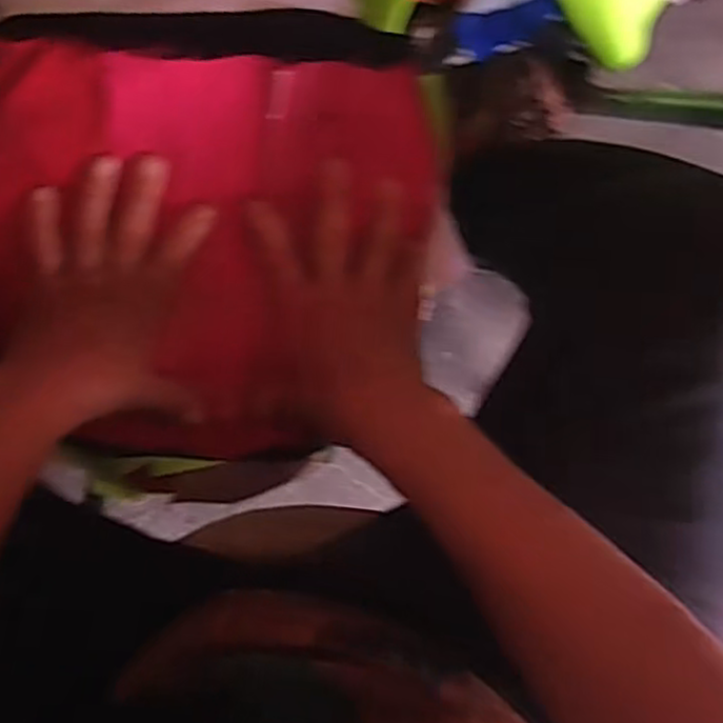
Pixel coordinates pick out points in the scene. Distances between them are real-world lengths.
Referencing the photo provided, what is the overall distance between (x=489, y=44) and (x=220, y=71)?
0.36m

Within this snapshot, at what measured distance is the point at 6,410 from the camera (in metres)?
0.37

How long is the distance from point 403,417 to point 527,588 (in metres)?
0.10

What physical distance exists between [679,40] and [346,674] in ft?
2.50

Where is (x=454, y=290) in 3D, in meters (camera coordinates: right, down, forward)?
(0.096, -0.079, 0.832)

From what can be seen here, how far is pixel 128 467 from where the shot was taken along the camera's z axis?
498mm

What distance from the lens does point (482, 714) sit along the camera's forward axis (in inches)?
15.42

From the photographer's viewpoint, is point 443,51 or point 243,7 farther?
point 443,51

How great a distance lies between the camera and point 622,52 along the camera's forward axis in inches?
26.71

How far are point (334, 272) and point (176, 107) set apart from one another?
0.438ft

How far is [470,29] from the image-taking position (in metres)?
0.66

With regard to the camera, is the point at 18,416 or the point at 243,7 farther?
the point at 243,7

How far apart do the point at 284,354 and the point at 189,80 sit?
0.17 metres

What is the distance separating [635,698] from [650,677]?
11 millimetres

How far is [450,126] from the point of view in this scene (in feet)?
2.42

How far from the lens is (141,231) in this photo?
44.8 cm

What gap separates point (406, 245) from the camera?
0.48 metres

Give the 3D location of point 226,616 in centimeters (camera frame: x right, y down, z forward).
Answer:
(-6.7, 12.0, 39.3)

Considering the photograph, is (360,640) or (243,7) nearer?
(360,640)

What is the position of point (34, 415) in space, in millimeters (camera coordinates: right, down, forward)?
(-160, 25, 371)

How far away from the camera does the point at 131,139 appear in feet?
1.42

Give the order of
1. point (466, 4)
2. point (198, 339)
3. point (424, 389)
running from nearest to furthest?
point (424, 389) → point (198, 339) → point (466, 4)

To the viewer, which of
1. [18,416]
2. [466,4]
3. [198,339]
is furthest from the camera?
[466,4]
